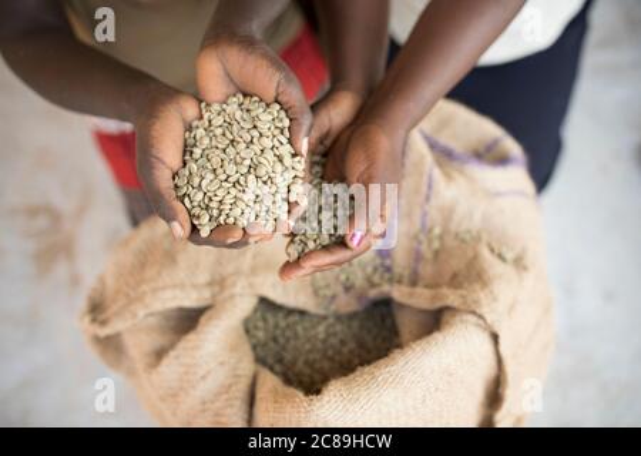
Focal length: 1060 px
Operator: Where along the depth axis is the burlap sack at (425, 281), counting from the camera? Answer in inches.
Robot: That's 54 in.
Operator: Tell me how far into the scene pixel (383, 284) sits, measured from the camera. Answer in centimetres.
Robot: Estimated at 138 cm.
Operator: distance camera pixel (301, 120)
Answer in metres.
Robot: Around 1.22 m.
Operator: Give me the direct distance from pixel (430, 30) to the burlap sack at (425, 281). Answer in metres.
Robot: Straight line: 0.32 m.
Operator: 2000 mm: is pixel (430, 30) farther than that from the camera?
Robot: no
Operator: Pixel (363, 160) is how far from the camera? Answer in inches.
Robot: Somewhere near 49 in.
